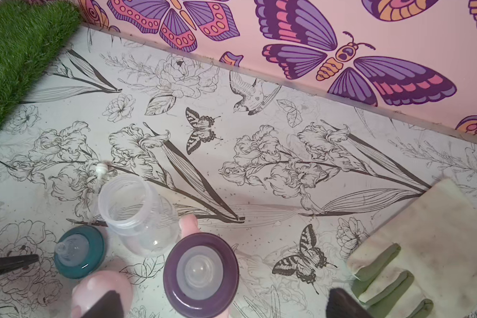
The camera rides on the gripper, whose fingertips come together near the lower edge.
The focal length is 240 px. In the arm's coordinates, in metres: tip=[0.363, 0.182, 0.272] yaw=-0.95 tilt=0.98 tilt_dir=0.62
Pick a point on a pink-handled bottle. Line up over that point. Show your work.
Pink-handled bottle: pixel (202, 268)
Spot straight below the gripper: (225, 309)
Gap right in the picture ≈ -0.020 m
Gap up in the picture ≈ 0.029 m
Picture right, in the arm's axes = (cos(yaw), sin(yaw)) = (cos(-0.95), sin(-0.95)) = (0.582, -0.813)
Picture up, in the arm's axes = (-sin(yaw), cos(yaw)) = (0.813, 0.582)
Move = gap right × picture right + gap up × picture up = -0.020 × (0.582, -0.813) + 0.029 × (0.813, 0.582) = (0.012, 0.033) m
Target = tip + move = (0.363, 0.182) + (0.012, 0.033) = (0.375, 0.215) m
Distance to move = √(0.012² + 0.033²) = 0.035 m
Lined up to begin with (within 0.02 m)? 0.035 ≥ 0.02, so no
